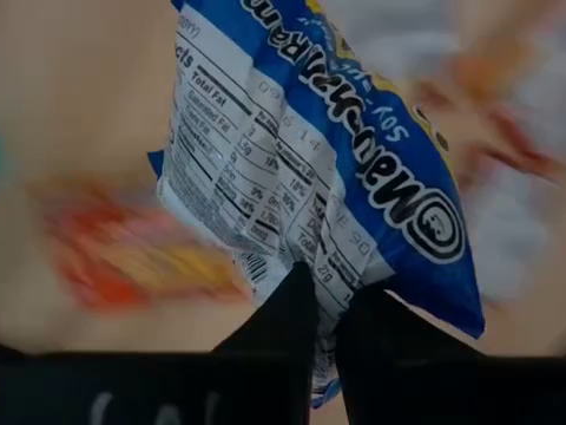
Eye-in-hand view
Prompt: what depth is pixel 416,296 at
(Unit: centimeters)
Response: 8.3

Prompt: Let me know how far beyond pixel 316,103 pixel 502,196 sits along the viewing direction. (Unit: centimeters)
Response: 22.4

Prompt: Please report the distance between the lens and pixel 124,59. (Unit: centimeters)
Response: 26.2

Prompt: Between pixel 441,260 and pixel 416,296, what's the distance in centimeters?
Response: 1.0

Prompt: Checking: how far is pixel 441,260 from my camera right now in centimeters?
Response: 7.9

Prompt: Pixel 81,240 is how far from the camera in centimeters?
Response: 28.4

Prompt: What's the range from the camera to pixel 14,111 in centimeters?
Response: 26.0

